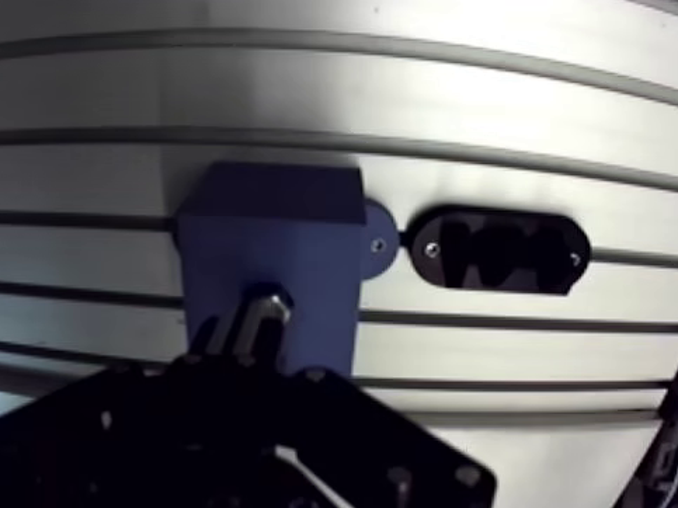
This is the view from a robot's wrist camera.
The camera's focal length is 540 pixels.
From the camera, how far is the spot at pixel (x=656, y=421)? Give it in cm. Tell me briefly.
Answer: The depth of the spot at pixel (x=656, y=421) is 34.0 cm.
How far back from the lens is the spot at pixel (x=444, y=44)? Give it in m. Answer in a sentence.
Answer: Measured from the camera, the spot at pixel (x=444, y=44) is 0.246 m away.
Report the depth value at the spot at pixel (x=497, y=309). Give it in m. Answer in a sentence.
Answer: The spot at pixel (x=497, y=309) lies at roughly 0.307 m from the camera.
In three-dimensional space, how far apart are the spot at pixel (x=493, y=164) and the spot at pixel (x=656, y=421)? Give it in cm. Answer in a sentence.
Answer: The real-world distance between the spot at pixel (x=493, y=164) and the spot at pixel (x=656, y=421) is approximately 24.5 cm.
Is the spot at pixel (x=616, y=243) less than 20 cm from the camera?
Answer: No.
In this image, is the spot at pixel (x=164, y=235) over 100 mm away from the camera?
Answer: Yes.
